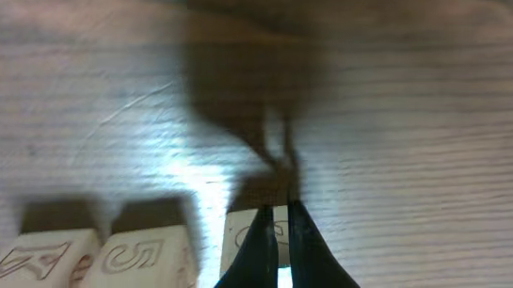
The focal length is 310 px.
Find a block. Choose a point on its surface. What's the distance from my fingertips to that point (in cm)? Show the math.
Where the fingertips would meet: at (274, 229), depth ~ 9.5 cm
Block: at (144, 259), depth ~ 10.5 cm
Forward = object depth - fingertip depth = 10.5 - 9.5 = 1.0 cm
Right of the fingertips ~ -4.5 cm
Down from the fingertips ~ 1.4 cm
Total distance = sqrt(forward**2 + right**2 + down**2) = sqrt(1.0**2 + (-4.5)**2 + 1.4**2) = 4.8 cm
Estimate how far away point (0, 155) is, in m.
0.10
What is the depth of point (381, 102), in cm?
10.9
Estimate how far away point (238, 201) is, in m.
0.12
